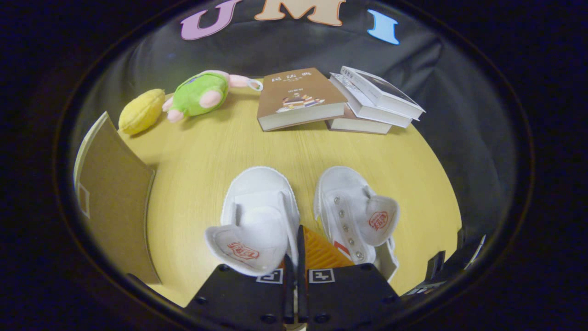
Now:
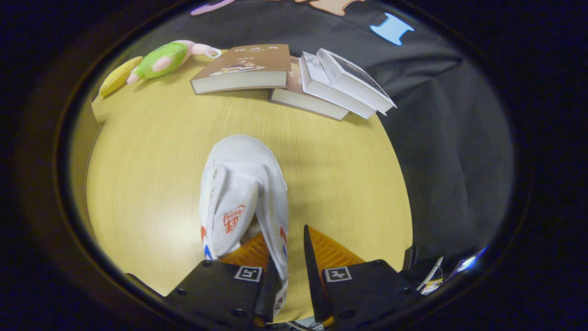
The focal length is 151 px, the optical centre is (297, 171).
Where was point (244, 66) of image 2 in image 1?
[305, 100]
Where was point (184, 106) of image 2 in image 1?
[258, 143]
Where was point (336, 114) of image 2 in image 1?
[383, 130]
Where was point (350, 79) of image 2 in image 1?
[388, 99]
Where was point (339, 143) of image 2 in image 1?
[393, 155]
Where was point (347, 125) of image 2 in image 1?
[392, 136]
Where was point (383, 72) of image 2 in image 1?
[397, 74]
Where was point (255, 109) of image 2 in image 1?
[323, 138]
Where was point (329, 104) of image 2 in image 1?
[376, 123]
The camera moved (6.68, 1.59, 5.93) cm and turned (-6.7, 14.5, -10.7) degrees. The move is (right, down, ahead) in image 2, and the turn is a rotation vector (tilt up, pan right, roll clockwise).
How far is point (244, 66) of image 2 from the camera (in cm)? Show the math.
Match in image 1: (305, 100)
Lens distortion: too large to triangulate
Depth by eye ≈ 17.7 cm
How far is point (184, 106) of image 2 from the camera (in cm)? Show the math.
Match in image 1: (258, 143)
Lens distortion: too large to triangulate
Depth by eye ≈ 17.6 cm
